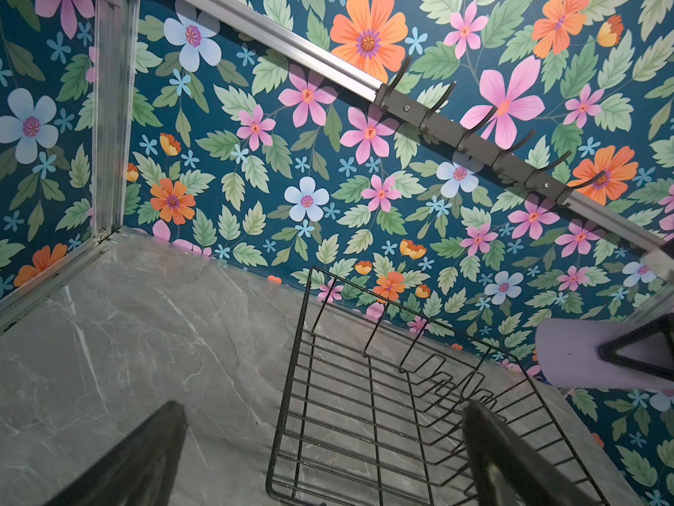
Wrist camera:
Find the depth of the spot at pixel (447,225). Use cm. approx. 60.7cm
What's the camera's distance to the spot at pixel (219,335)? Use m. approx. 0.445m
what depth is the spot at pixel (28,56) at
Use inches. approx. 12.7in
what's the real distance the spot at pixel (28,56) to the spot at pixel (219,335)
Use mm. approx. 408mm
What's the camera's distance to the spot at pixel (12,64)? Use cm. approx. 30.8cm
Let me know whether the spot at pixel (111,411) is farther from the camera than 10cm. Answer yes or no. yes
